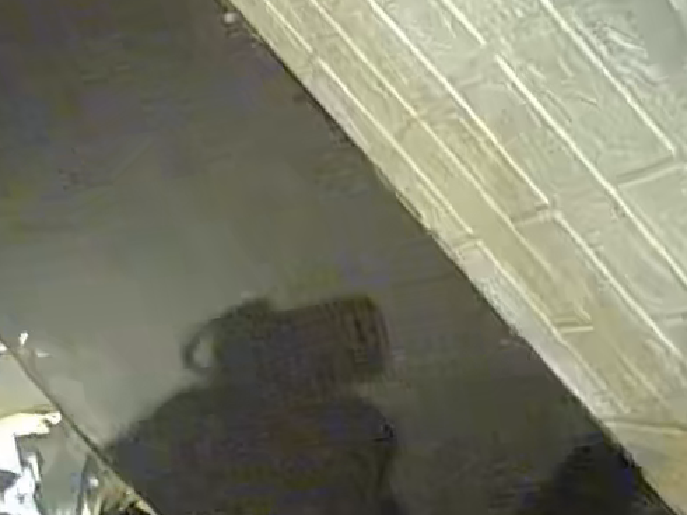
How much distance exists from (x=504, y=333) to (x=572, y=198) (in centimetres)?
29.9

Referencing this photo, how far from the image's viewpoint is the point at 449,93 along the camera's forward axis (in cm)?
65.6

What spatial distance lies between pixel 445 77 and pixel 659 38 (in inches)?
8.12

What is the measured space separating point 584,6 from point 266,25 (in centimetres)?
39.9

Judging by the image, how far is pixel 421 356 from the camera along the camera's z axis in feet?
2.93

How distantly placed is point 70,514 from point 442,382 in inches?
21.51

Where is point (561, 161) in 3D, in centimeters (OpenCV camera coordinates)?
(12.8, -5.6, 60.6)

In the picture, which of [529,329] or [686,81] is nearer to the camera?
[686,81]

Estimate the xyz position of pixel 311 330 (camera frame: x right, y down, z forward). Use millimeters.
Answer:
(-30, 68, 866)

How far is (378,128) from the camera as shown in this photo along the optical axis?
0.79 metres

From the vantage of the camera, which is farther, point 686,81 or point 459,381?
point 459,381

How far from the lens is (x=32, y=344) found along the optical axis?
0.80m

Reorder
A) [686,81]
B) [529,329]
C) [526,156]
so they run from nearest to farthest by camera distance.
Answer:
[686,81] → [526,156] → [529,329]

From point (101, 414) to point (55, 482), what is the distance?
39.0 cm

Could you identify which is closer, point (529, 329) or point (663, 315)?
point (663, 315)

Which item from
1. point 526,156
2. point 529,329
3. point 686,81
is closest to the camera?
point 686,81

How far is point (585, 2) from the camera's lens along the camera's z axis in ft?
1.55

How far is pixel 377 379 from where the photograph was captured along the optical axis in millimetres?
889

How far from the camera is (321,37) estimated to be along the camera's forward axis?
0.75 metres

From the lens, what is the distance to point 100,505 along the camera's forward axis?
1.14 metres

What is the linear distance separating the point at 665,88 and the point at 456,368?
0.47 meters

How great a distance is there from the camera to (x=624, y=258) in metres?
0.63

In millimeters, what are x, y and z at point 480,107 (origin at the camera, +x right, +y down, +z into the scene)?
(84, -94, 638)
